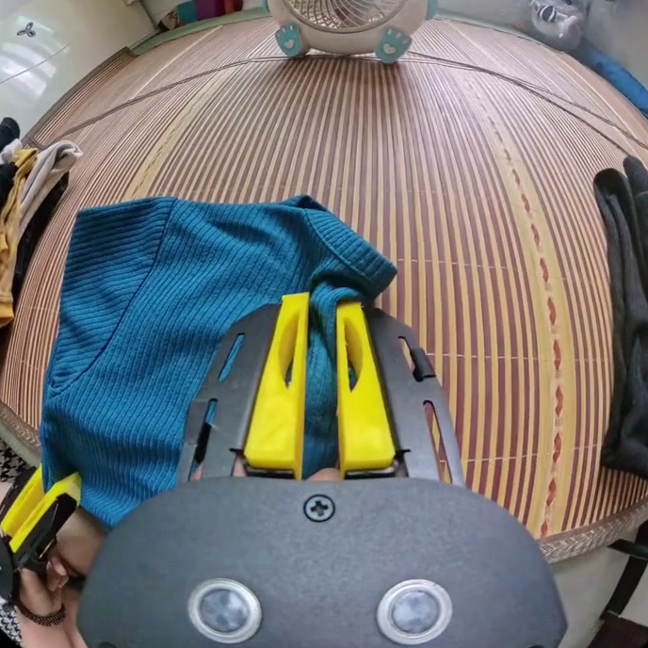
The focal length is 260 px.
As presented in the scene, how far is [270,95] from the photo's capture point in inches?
10.15

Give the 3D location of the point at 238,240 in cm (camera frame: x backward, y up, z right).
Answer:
(-17.7, 5.9, -6.1)

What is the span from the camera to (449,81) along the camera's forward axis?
0.251 meters

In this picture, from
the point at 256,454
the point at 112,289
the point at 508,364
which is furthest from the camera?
the point at 112,289

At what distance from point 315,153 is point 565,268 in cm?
24.8

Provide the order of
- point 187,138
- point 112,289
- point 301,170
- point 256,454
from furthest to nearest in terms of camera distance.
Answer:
point 187,138 → point 301,170 → point 112,289 → point 256,454

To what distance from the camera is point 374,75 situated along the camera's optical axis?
0.872 feet

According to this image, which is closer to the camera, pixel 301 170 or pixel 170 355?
pixel 170 355

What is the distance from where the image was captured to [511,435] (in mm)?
138

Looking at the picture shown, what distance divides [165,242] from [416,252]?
0.620ft

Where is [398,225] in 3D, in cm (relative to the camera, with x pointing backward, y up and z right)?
(-18.6, 7.4, 5.7)

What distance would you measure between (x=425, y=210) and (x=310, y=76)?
0.289m

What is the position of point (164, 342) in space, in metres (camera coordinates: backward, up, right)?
(-0.160, -0.013, -0.108)

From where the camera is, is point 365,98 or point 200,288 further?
point 365,98

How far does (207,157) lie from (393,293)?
23.4cm

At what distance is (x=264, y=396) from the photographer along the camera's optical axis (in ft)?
0.251

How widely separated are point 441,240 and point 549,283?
0.323 feet

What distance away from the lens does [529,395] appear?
0.470 feet

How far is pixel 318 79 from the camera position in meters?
0.266

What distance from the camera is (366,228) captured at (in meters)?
0.187

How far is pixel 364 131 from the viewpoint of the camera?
0.732 feet

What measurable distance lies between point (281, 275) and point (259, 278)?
0.049 feet
